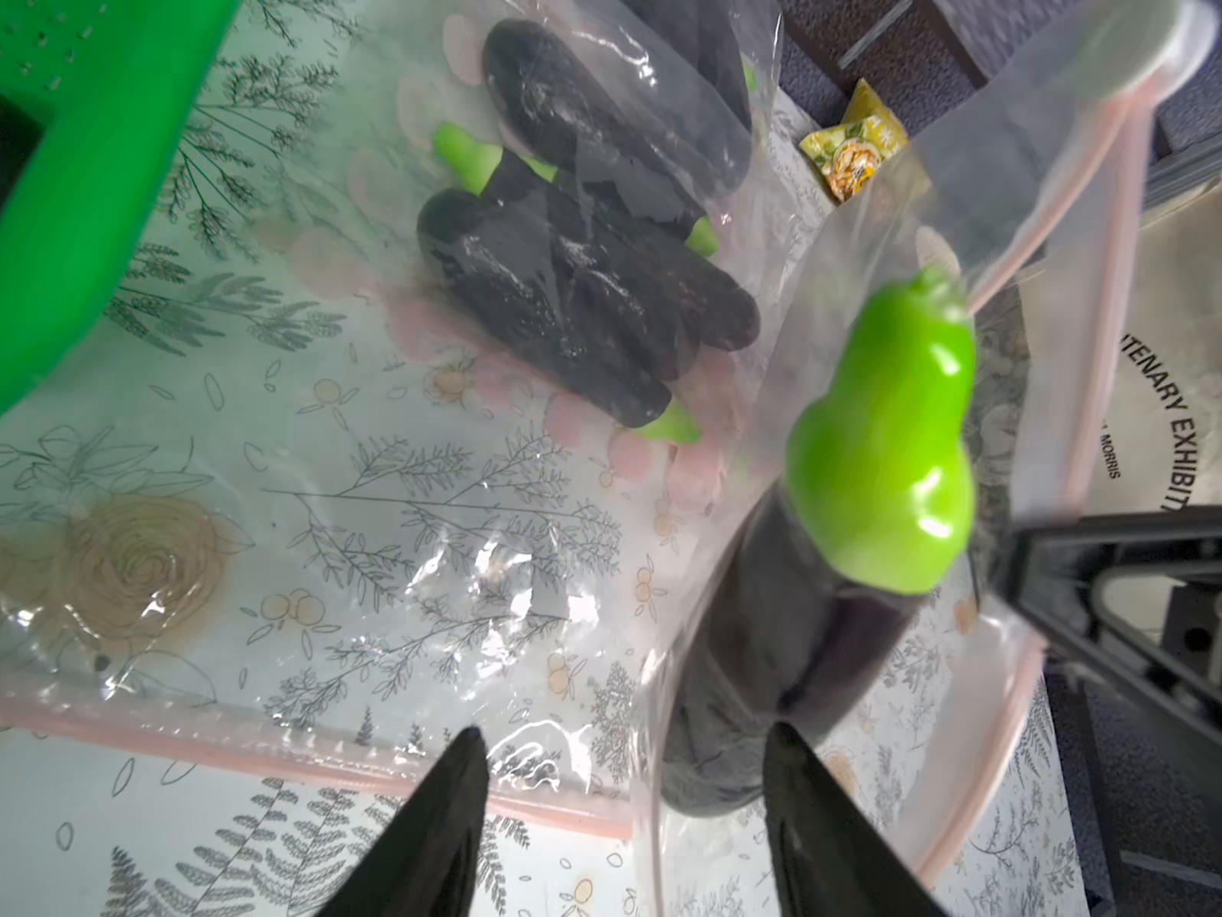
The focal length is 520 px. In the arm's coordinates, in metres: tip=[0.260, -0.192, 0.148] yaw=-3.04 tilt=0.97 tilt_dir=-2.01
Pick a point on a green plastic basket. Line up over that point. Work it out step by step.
Green plastic basket: pixel (85, 208)
Going straight down, the gripper lands at: (410, 691)
Gap right in the image ~ -0.096 m
Gap up in the image ~ 0.088 m
Image right, in the arm's axes = (cos(yaw), sin(yaw)) = (cos(-3.04), sin(-3.04)) = (-0.995, -0.101)
Image up, in the arm's axes = (-sin(yaw), cos(yaw)) = (0.101, -0.995)
Move = gap right * image right + gap up * image up = -0.096 * (-0.995, -0.101) + 0.088 * (0.101, -0.995) = (0.104, -0.078) m
Goal = tip + move = (0.260, -0.192) + (0.104, -0.078) = (0.364, -0.270) m
Length of the move = sqrt(0.104**2 + (-0.078)**2) = 0.130 m
Lined up before the move (within 0.02 m)? 0.130 >= 0.02, so no
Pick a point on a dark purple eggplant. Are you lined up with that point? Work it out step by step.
Dark purple eggplant: pixel (538, 303)
Going straight down, the gripper lands at: (410, 691)
Gap right in the image ~ 0.024 m
Gap up in the image ~ 0.145 m
Image right, in the arm's axes = (cos(yaw), sin(yaw)) = (cos(-3.04), sin(-3.04)) = (-0.995, -0.101)
Image up, in the arm's axes = (-sin(yaw), cos(yaw)) = (0.101, -0.995)
Move = gap right * image right + gap up * image up = 0.024 * (-0.995, -0.101) + 0.145 * (0.101, -0.995) = (-0.009, -0.147) m
Goal = tip + move = (0.260, -0.192) + (-0.009, -0.147) = (0.251, -0.339) m
Length of the move = sqrt((-0.009)**2 + (-0.147)**2) = 0.147 m
Lined up (within 0.02 m)? 0.147 >= 0.02, so no
